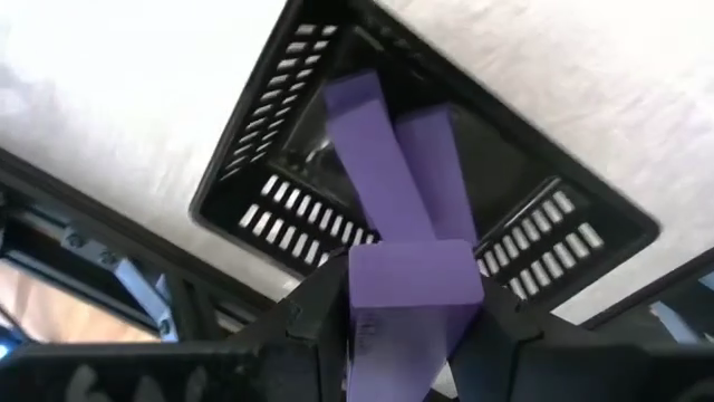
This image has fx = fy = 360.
Which is farther from the spot the photo was taken from, the spot at (x=635, y=108) or the purple block seen at (x=411, y=278)?
the spot at (x=635, y=108)

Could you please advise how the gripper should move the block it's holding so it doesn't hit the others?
Lift it straight up before moving sideways.

Given 2 cm, is the spot at (x=172, y=355) nearer the camera than that?
no

Determine whether the spot at (x=518, y=216) is located at a distance greater than 10 cm from the camera.
yes

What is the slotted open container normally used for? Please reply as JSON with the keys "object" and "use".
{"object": "basket", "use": "holding and organising small items"}

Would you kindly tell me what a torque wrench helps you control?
How tightly a bolt or nut is fastened.

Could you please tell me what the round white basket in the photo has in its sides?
The basket is black and rectangular, with slots in its sides.

